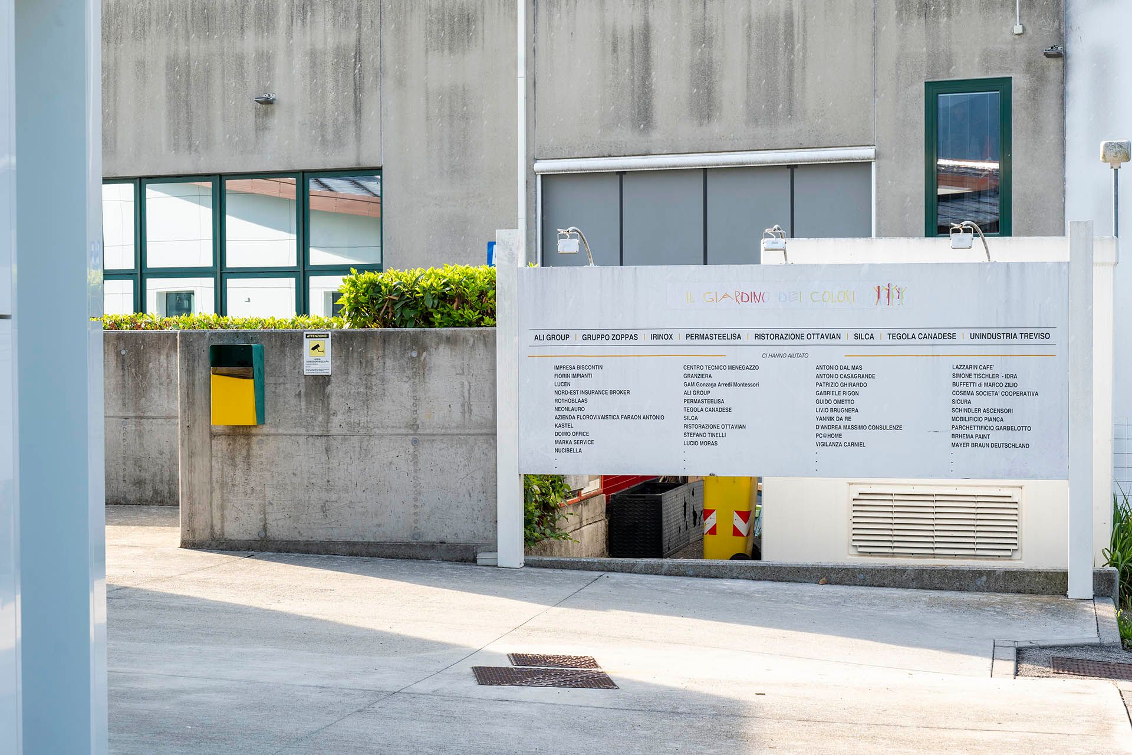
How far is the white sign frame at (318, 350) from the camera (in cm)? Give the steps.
Opposite edges: (317, 331), (317, 375)
Real size ≈ 36.2 cm
Size in pixels = 375 - 331 = 44 px
Focal length ≈ 1180 px
Depth = focal length · real size / size in pixels = 1180 · 36.2 / 44 = 970.8 cm
